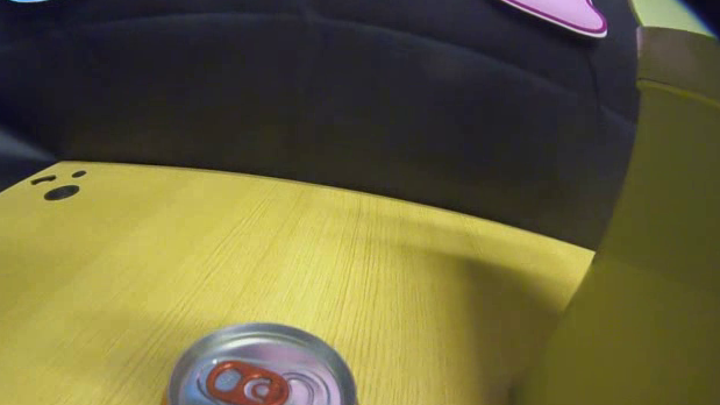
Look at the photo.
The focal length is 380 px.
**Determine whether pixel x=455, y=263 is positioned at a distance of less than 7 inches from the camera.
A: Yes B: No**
B

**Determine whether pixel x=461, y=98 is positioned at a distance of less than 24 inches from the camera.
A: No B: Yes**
B

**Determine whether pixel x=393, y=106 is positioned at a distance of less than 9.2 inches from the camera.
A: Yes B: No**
B

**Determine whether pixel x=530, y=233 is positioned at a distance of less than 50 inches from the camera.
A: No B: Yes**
B

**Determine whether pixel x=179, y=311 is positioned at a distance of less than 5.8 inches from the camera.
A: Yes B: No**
B

